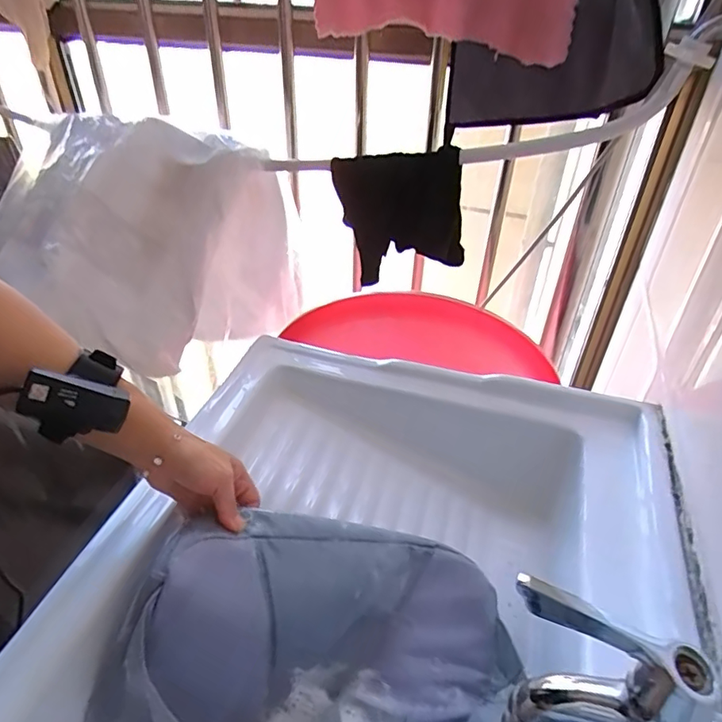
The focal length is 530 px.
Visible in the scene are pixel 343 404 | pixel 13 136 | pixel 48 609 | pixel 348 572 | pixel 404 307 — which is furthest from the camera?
pixel 13 136

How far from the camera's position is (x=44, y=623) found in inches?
21.23

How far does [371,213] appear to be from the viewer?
0.708 m

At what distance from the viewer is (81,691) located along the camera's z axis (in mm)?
514

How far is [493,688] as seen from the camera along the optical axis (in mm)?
491

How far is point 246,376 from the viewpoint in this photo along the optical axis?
71.3 cm

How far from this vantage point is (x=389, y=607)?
513 mm

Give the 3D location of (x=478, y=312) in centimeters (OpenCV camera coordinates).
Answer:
(18.1, -7.5, 81.4)

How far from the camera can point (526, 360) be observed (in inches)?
32.26

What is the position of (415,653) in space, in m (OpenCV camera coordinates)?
(0.052, 0.278, 0.504)

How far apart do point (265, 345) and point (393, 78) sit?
45.6cm

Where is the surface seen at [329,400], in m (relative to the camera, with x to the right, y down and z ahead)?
(-0.041, 0.051, 0.693)

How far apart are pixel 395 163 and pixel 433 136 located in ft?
0.563

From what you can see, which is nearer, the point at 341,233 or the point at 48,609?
the point at 48,609

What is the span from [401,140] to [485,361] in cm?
37.8

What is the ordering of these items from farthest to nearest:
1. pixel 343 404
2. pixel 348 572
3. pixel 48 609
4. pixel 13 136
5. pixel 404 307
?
pixel 13 136 > pixel 404 307 > pixel 343 404 > pixel 48 609 > pixel 348 572

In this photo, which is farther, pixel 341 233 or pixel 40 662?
pixel 341 233

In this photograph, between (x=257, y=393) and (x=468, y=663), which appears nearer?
(x=468, y=663)

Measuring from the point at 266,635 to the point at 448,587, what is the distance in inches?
7.19

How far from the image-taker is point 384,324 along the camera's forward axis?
83.3 centimetres

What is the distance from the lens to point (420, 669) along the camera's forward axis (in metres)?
0.496

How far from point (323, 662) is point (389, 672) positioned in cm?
6.5

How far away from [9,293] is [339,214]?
1.698 feet
